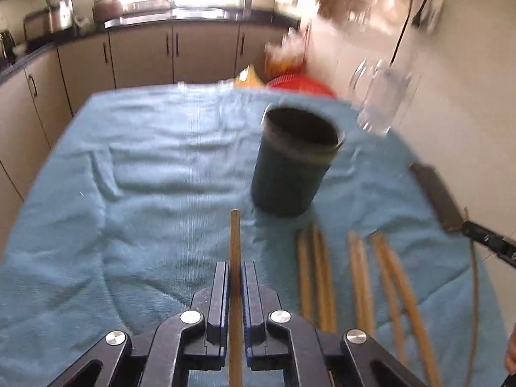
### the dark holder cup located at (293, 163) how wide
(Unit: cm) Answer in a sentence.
The dark holder cup located at (293, 163) is roughly 7.2 centimeters across.

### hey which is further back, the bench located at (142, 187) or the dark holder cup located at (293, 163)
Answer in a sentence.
Between the bench located at (142, 187) and the dark holder cup located at (293, 163), the one lying at greater depth is the bench.

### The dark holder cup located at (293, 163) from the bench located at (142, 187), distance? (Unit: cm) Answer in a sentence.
Taking depth into account, the dark holder cup located at (293, 163) and the bench located at (142, 187) are 17.9 centimeters apart.

